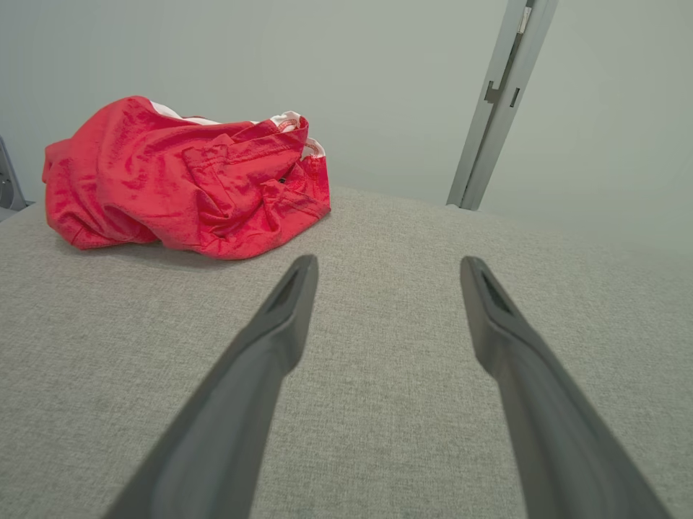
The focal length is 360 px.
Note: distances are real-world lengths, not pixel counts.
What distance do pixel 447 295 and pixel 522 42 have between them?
55.3 centimetres

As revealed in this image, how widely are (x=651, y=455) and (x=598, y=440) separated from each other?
0.750 ft

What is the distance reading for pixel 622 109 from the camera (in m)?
0.62

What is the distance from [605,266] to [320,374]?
35.4cm

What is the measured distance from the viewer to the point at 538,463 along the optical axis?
5.8 cm

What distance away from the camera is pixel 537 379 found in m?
0.07

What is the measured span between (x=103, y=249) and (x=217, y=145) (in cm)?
12.5

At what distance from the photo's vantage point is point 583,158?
2.228 ft

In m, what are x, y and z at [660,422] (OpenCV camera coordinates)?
(0.214, 0.113, 0.220)

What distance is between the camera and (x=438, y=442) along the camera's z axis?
20.0cm

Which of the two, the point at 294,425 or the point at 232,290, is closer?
the point at 294,425

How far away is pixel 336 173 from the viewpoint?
754mm

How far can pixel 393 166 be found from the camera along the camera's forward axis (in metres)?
0.73

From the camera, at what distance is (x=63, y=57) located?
0.67m

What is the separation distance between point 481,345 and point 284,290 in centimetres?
5.1

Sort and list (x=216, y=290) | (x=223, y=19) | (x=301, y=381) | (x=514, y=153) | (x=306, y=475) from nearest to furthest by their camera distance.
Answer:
(x=306, y=475) → (x=301, y=381) → (x=216, y=290) → (x=223, y=19) → (x=514, y=153)

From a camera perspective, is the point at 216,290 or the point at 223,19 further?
the point at 223,19

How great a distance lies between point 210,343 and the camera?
0.776 feet

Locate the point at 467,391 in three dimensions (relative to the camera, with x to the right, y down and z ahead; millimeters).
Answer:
(79, 86, 226)

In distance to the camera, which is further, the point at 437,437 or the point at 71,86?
the point at 71,86

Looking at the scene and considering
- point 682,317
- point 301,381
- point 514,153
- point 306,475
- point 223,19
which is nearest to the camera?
point 306,475

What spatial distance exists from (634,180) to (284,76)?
0.75 metres

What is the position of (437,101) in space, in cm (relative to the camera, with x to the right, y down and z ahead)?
(17.5, -30.2, 65.3)
